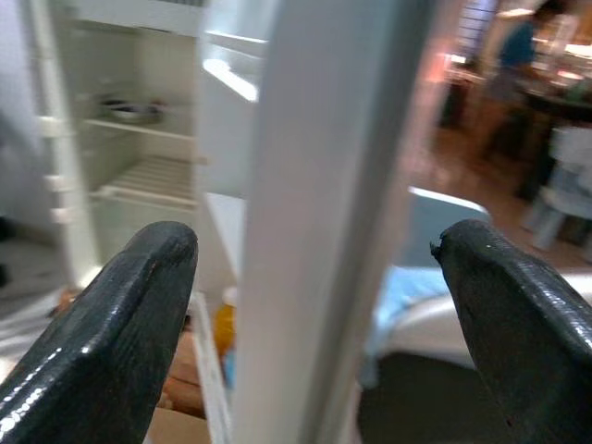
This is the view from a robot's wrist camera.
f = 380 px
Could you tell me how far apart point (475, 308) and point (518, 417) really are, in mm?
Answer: I get 22 millimeters.
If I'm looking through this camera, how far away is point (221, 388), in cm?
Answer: Point (221, 388) sits about 58.1 centimeters away.
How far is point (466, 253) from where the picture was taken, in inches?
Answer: About 3.4 inches.
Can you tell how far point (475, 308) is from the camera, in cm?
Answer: Roughly 8.4 centimeters.
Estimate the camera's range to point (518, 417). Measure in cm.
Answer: 7.1 centimeters or so.
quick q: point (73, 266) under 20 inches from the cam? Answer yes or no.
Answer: no
